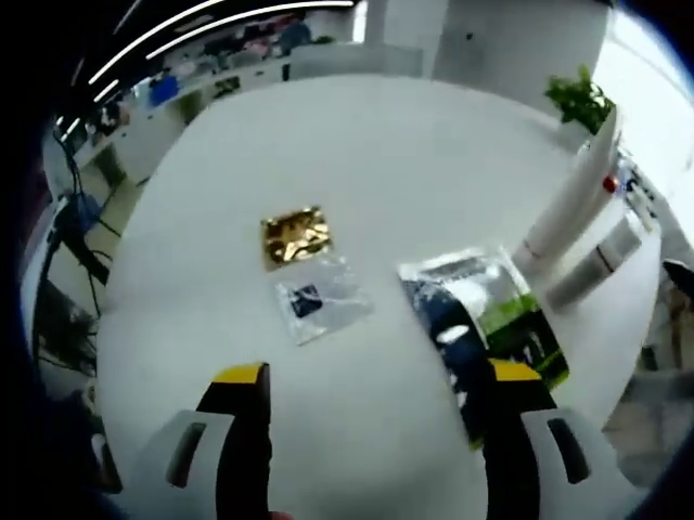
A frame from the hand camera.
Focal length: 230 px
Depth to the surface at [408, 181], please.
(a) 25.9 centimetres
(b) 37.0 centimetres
a
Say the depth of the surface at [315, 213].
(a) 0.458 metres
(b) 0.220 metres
b
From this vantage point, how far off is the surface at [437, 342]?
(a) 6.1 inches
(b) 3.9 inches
a
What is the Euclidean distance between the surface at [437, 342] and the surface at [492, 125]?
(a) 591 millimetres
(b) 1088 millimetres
a
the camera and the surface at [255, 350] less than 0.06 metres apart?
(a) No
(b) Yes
a
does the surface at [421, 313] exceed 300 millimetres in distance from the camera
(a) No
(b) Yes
a
